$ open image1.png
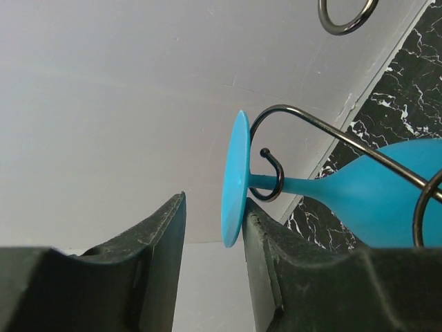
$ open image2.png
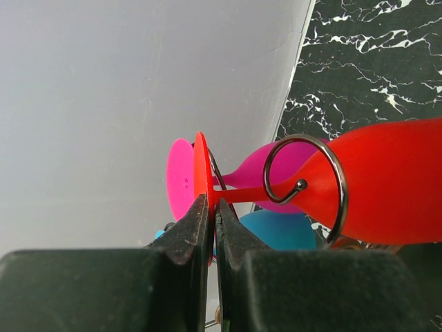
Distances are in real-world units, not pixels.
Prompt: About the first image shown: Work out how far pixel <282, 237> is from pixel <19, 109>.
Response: 449 millimeters

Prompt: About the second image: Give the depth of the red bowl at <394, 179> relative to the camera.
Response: 143 millimeters

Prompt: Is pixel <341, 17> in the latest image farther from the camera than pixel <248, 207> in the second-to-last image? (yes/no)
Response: yes

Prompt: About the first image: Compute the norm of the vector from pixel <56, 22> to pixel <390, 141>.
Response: 514 millimeters

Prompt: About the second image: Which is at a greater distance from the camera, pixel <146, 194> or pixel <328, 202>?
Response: pixel <146, 194>

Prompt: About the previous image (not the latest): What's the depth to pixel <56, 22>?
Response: 341 millimeters

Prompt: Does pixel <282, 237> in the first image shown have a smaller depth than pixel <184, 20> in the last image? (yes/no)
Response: yes

